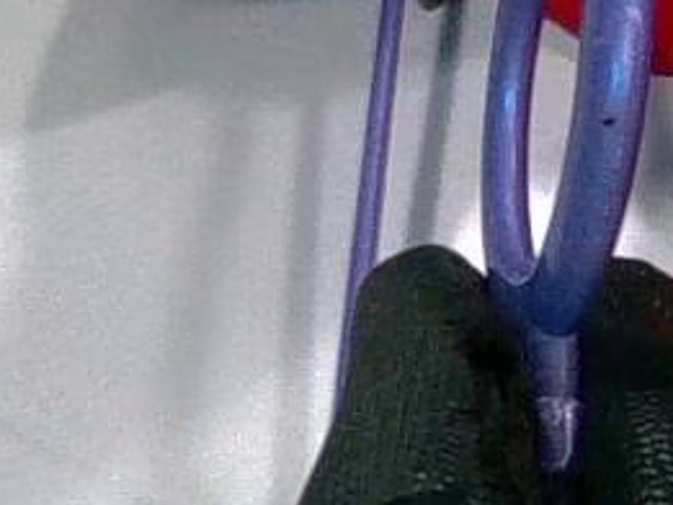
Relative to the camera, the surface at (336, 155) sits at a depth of 20.5 cm.
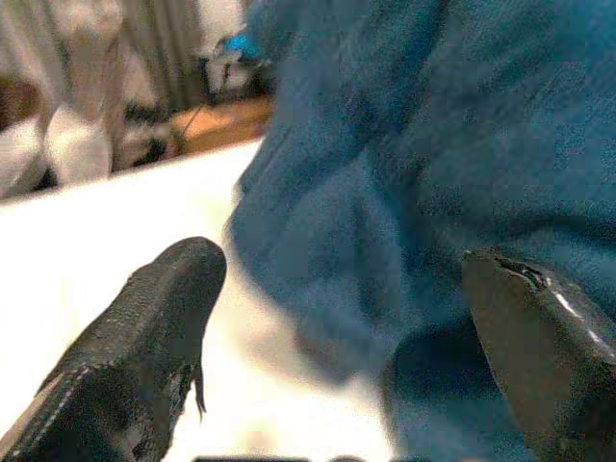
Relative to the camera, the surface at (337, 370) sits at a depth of 25.9 cm.
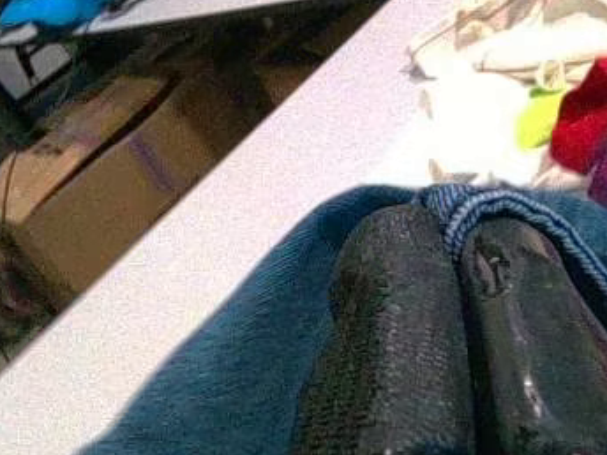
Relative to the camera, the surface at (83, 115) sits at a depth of 138.1 cm.
